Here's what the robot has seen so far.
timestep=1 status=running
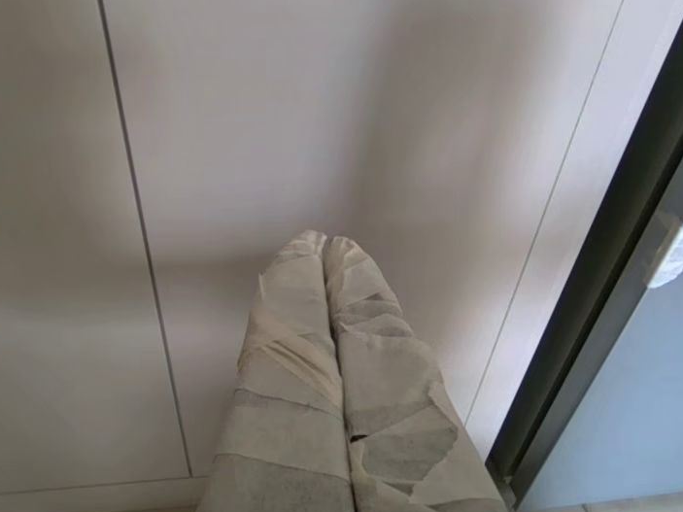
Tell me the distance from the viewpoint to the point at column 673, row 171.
72 cm
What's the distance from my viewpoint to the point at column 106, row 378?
81 cm
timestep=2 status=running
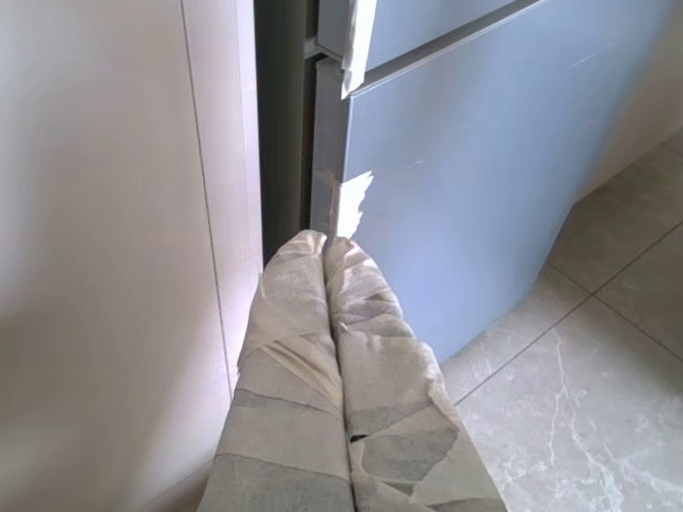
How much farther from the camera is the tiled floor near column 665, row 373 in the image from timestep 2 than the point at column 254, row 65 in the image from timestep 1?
77 cm
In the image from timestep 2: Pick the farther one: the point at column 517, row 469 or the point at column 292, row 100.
the point at column 517, row 469
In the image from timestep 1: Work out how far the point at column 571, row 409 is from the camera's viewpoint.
94 cm
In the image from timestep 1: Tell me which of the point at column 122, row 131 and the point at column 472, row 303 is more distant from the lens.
the point at column 472, row 303
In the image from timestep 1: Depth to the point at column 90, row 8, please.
50 cm
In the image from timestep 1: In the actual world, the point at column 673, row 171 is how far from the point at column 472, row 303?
27 cm
